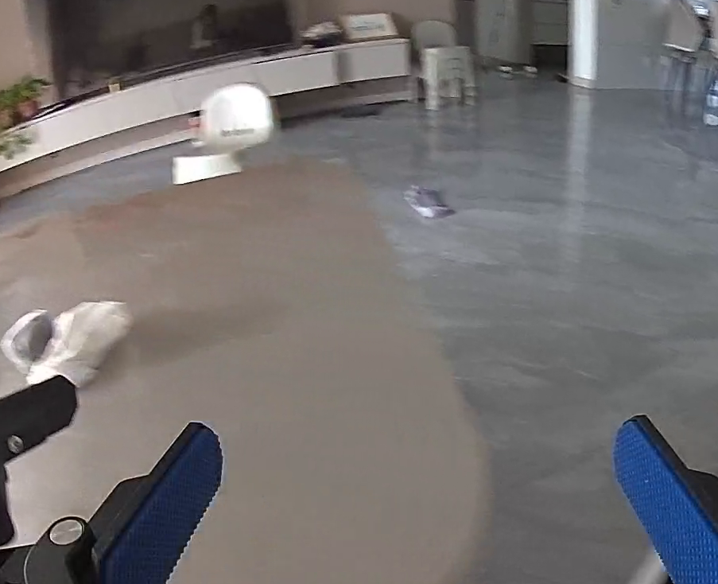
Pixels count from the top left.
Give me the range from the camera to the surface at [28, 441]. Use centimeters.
11.9cm.
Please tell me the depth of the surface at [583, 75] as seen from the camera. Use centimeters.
337.0cm.
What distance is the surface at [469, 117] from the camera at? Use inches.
105.0in.
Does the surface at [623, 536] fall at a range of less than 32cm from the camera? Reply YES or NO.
NO.
